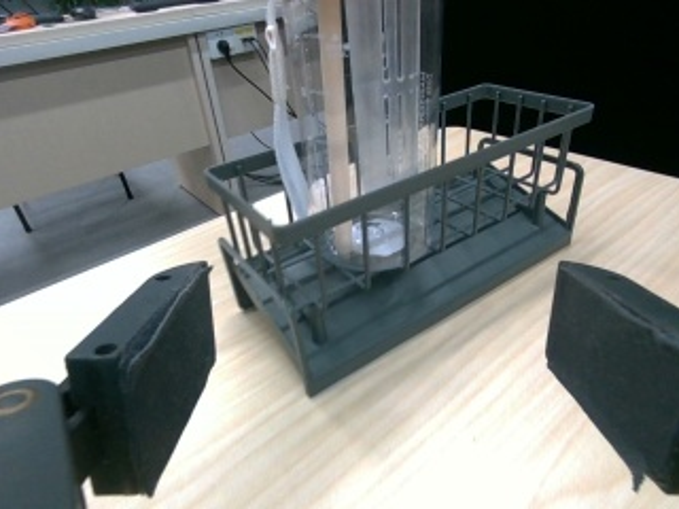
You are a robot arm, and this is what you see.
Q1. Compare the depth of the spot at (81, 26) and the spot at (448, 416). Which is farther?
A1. spot at (81, 26)

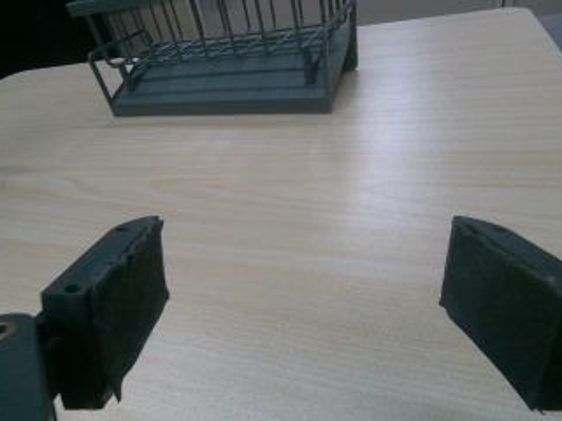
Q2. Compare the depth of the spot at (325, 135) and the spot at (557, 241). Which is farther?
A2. spot at (325, 135)

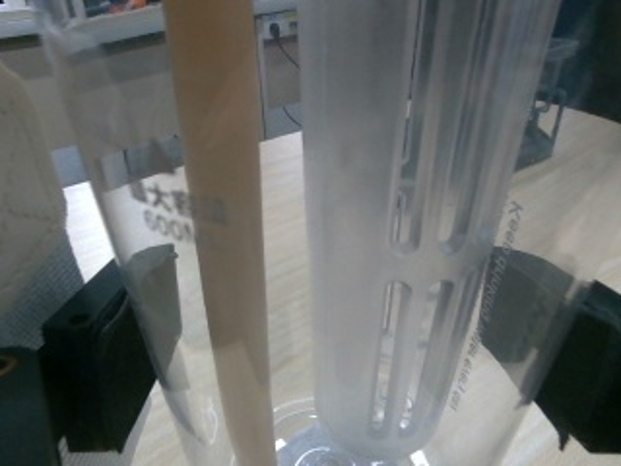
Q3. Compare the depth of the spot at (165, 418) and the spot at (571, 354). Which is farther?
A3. spot at (165, 418)

